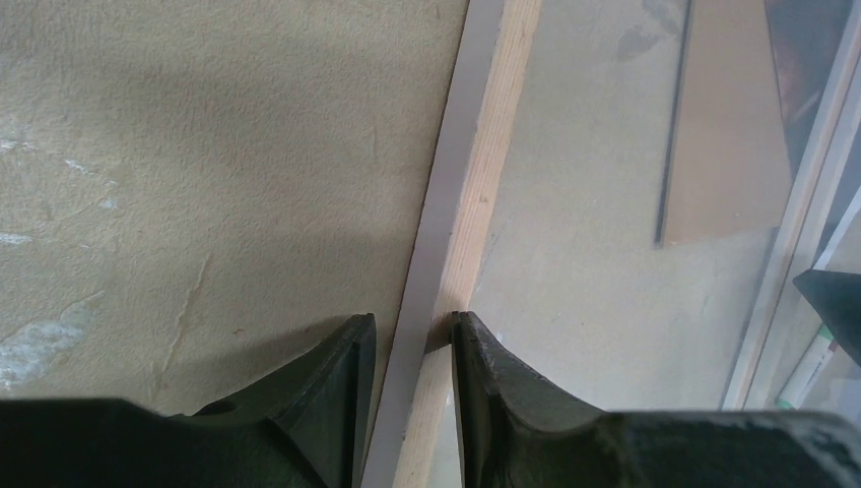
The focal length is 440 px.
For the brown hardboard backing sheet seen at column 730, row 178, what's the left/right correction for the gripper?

Right by 0.197 metres.

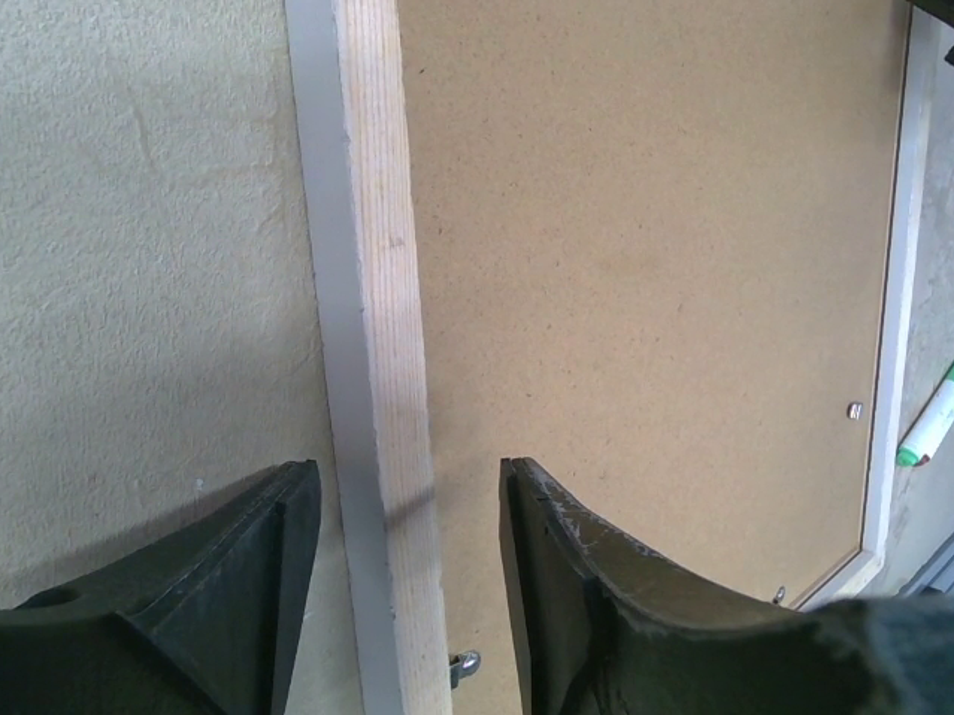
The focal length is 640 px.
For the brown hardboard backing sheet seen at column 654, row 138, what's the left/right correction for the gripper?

Right by 0.077 metres.

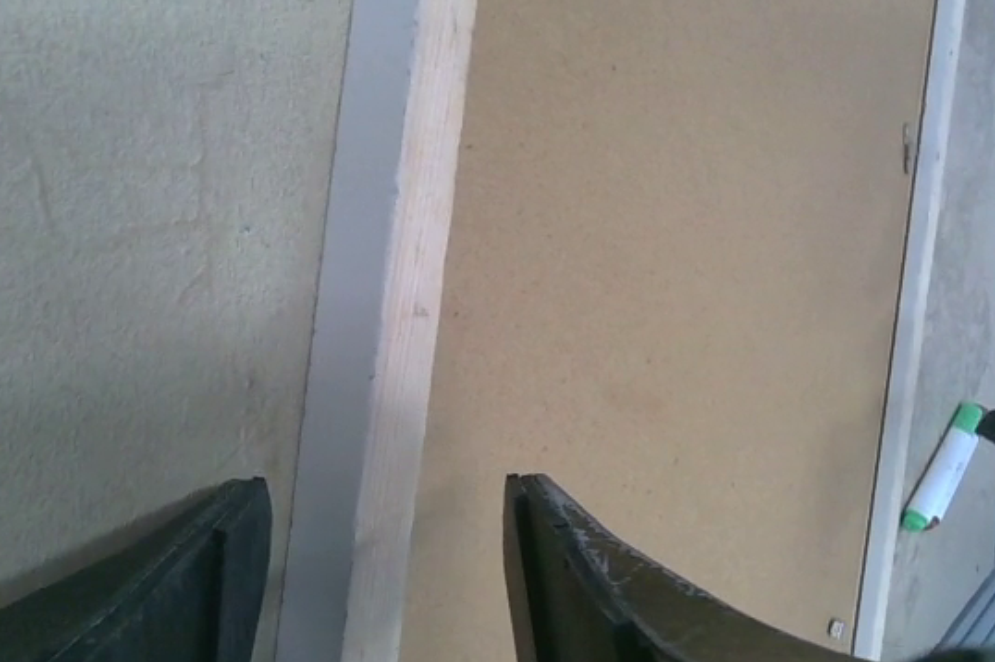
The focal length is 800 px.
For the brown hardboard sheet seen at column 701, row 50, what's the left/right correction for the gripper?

Right by 0.093 metres.

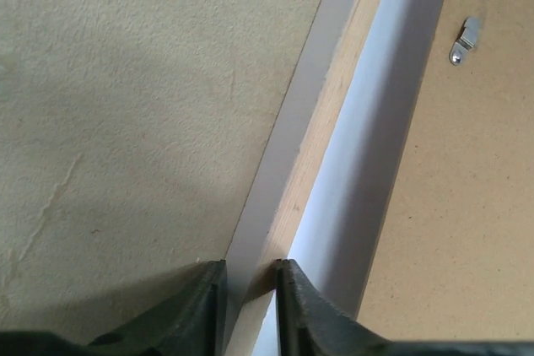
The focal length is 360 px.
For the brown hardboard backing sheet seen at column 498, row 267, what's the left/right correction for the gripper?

Right by 0.142 metres.

